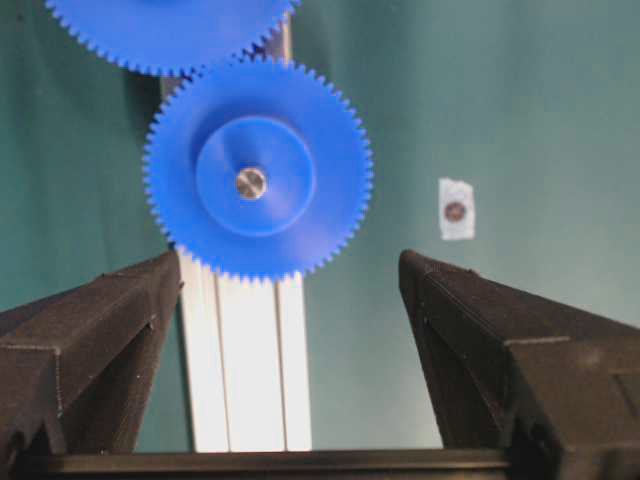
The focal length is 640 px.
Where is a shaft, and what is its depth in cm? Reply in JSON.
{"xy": [251, 182], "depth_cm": 25.3}
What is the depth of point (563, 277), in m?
0.343
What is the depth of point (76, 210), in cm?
34.2
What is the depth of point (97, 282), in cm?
13.4
